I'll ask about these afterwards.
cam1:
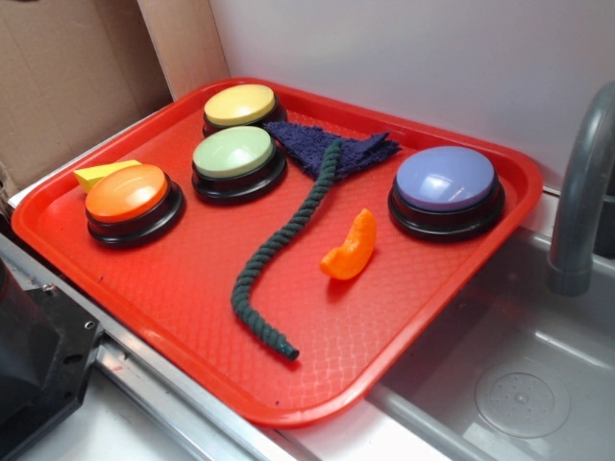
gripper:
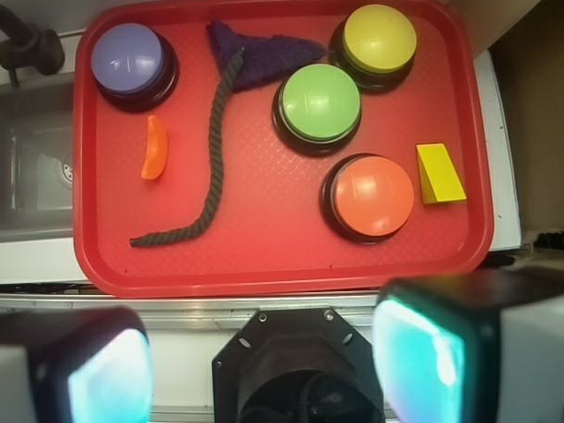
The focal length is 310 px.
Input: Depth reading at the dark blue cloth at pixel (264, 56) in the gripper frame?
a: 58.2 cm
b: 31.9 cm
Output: b
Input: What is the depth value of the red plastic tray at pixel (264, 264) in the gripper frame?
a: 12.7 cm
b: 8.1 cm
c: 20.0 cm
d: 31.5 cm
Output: d
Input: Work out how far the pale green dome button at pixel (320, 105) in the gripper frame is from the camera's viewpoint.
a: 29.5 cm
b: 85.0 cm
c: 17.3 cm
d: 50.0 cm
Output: a
